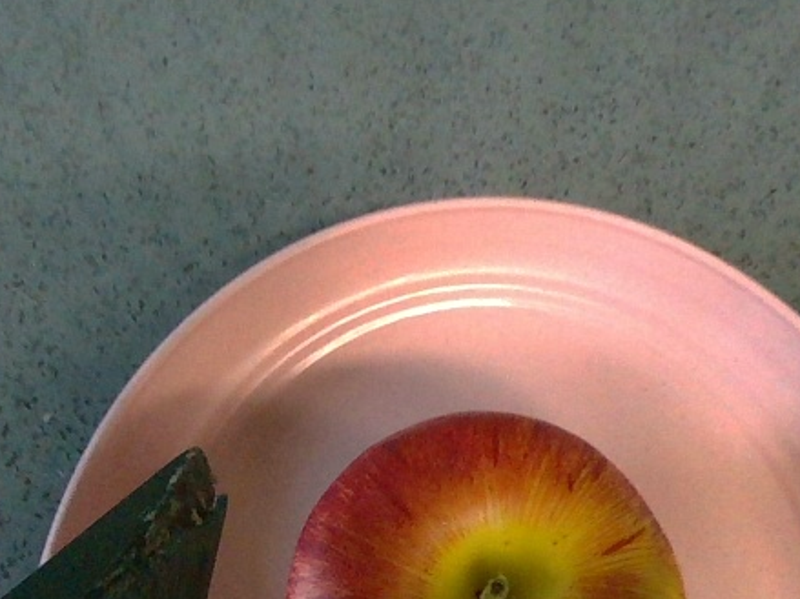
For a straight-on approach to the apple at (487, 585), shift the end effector 0.1 centimetres to the left and 2.9 centimetres down.
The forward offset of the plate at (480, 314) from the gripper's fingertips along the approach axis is 9.9 centimetres.
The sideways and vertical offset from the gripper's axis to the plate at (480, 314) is 0.2 centimetres to the right and 3.5 centimetres down.
